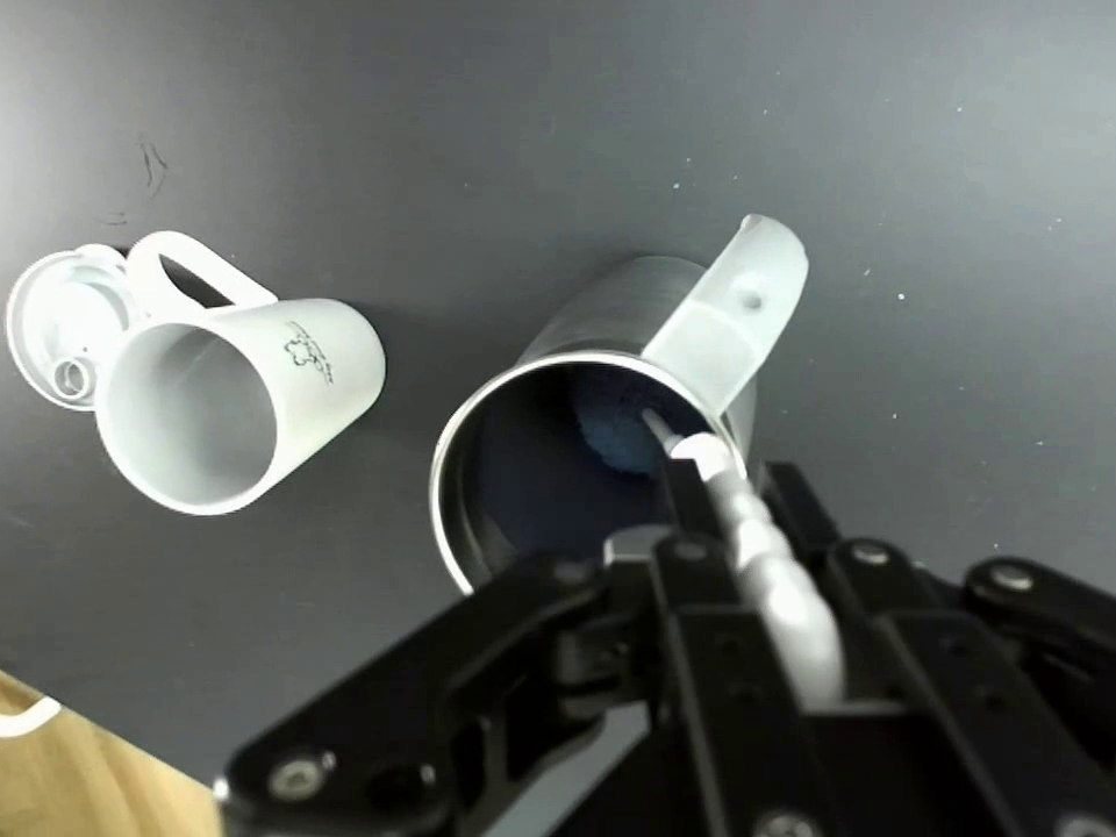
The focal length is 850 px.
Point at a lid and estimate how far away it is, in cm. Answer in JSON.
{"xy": [71, 303], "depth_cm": 47.6}
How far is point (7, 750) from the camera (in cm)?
160.0
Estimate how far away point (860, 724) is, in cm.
9.4
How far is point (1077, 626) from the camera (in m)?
0.110
